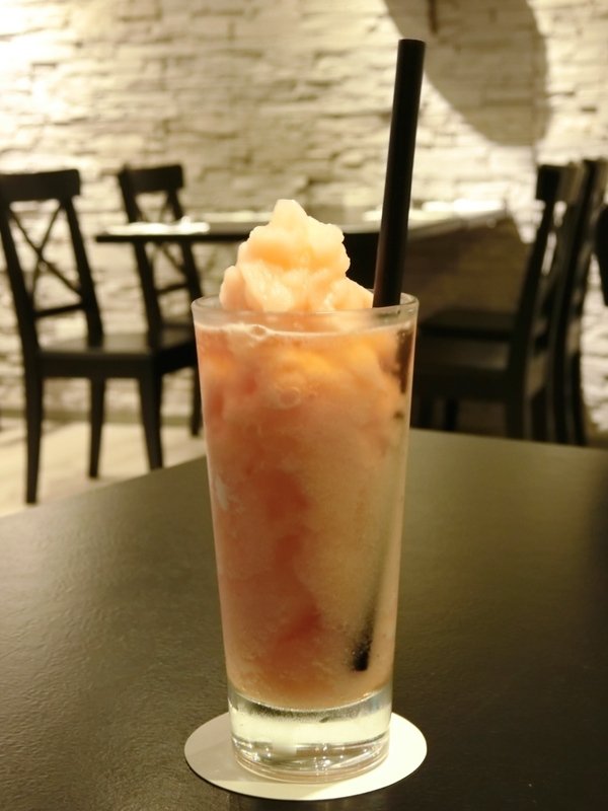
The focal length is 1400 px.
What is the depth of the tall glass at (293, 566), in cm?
52.2
